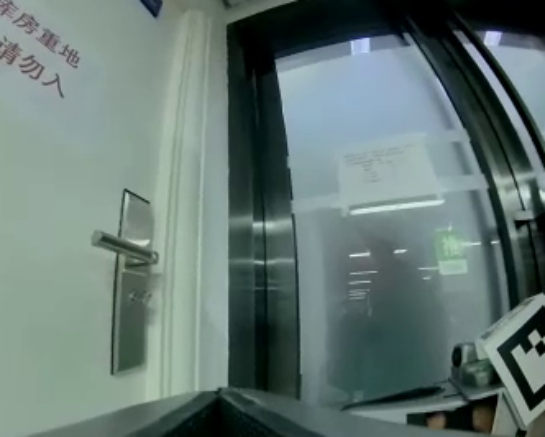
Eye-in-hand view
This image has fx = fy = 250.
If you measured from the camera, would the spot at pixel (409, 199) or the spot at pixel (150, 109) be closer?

the spot at pixel (150, 109)

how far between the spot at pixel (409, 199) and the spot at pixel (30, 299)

94.7 centimeters

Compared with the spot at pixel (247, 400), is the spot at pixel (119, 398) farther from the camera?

yes

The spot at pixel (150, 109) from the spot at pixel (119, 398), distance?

61.2 centimeters

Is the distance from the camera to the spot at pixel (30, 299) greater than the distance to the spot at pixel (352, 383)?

no

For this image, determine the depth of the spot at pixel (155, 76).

56.7 centimeters

